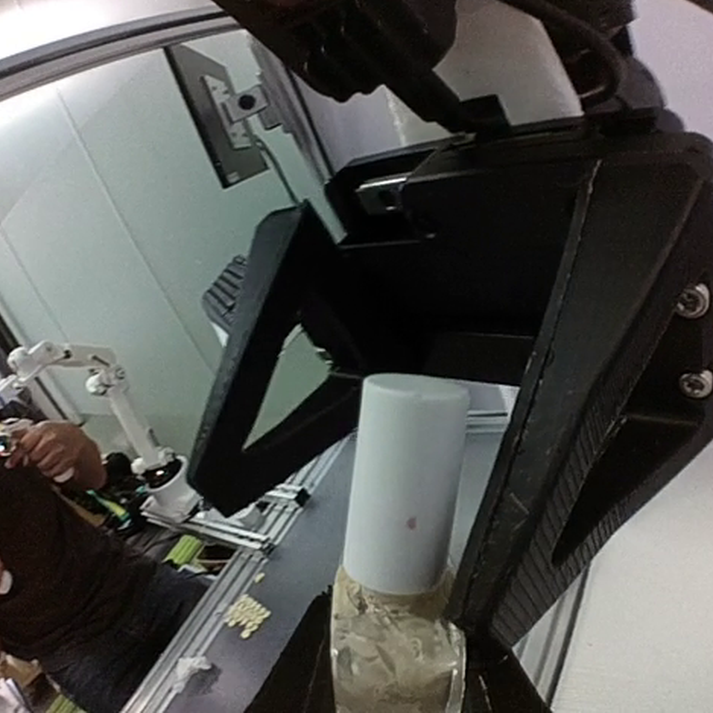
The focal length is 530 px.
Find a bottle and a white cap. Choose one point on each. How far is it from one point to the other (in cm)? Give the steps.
Bottle: at (399, 655), depth ≈ 6.7 cm
White cap: at (412, 415), depth ≈ 7.0 cm
Gap in the image plane ≈ 3.5 cm
Depth gap = 7.0 - 6.7 = 0.3 cm
Straight-line distance = √(gap in the image plane² + depth gap²) = √(3.5² + 0.3²) = 3.5 cm
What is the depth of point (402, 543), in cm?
7.1
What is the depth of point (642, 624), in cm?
48.0
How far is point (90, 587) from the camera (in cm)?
83.2
